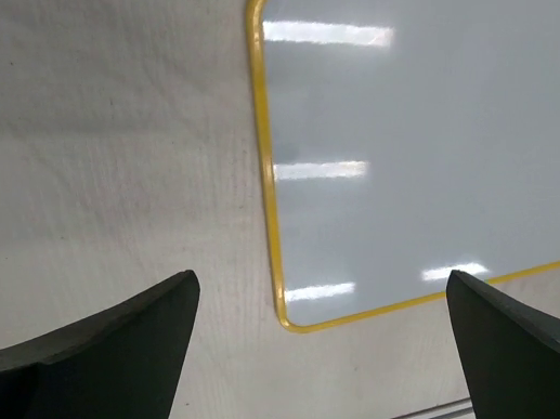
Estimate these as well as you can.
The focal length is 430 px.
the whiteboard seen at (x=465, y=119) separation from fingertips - 151 mm
